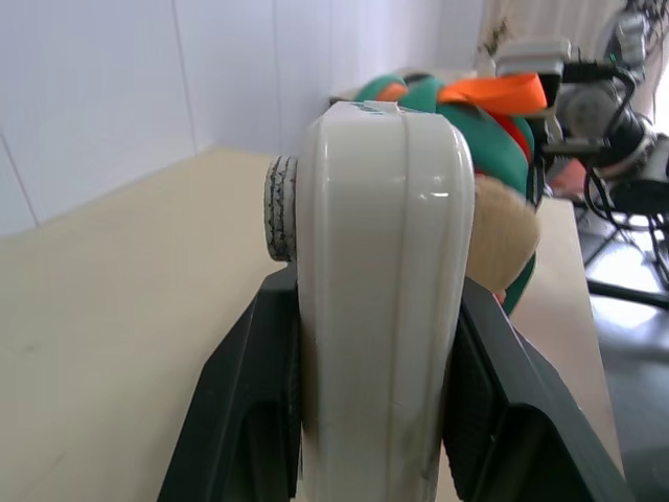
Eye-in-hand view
How far does the camera sit from the point at [269, 178] in centimeters? Number only.

7.7

Who is nearer to the camera, the point at [615, 131] or the point at [308, 283]?

point at [308, 283]

please estimate depth for the point at [584, 113]
Answer in centimeters. Number only.

33.8

Distance of the point at [353, 322] relative to the point at [443, 321] in centimeters? Number only.

1.4

